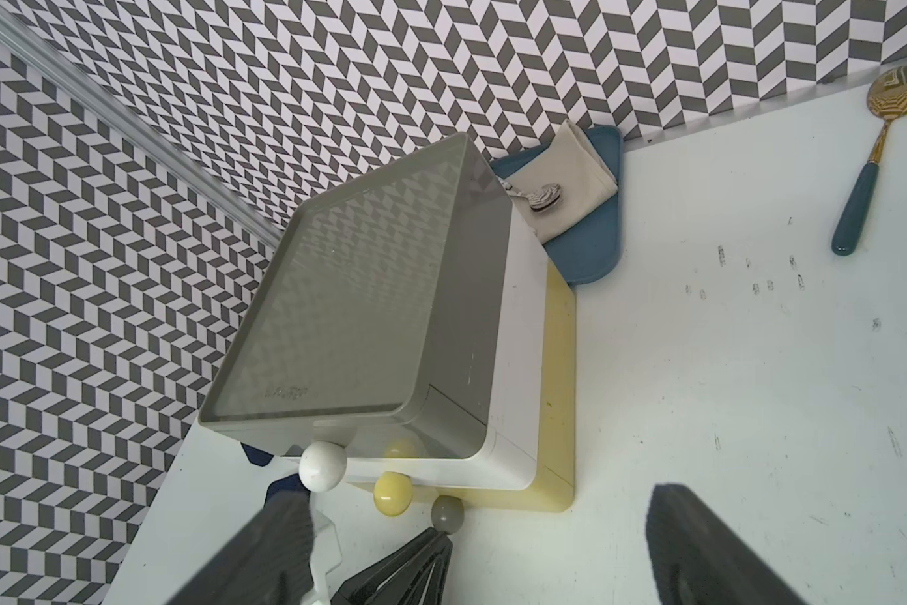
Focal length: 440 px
estimated depth of the white knob at (x=324, y=459)	26.2 cm
fingertips to the yellow knob at (x=394, y=487)	24.0 cm
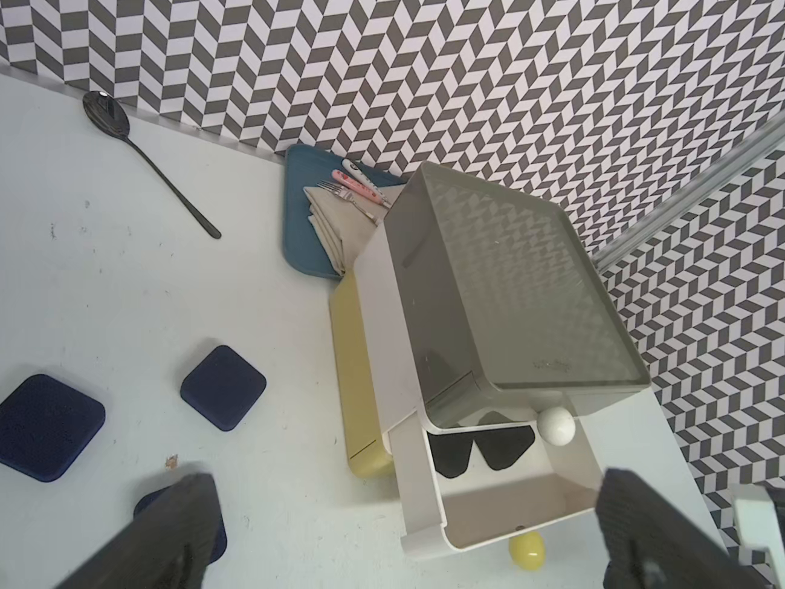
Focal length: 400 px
estimated depth of the grey top tier at (x=512, y=320)	31.9 cm
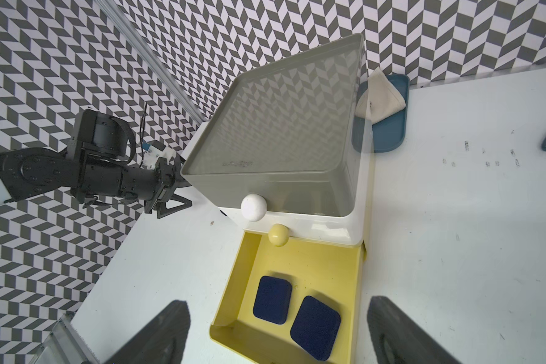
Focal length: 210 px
estimated depth of the pulled-out yellow plastic drawer at (x=320, y=268)	32.9 cm
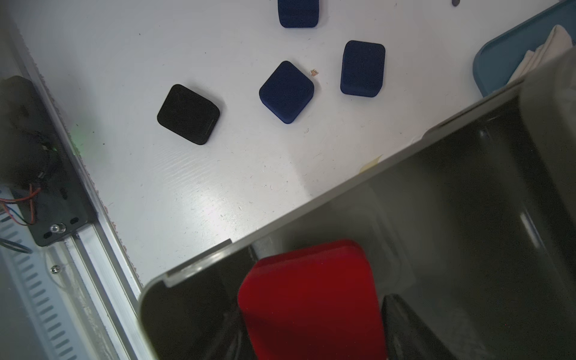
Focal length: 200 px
estimated depth of the dark blue tray at (x=499, y=58)	26.4 cm
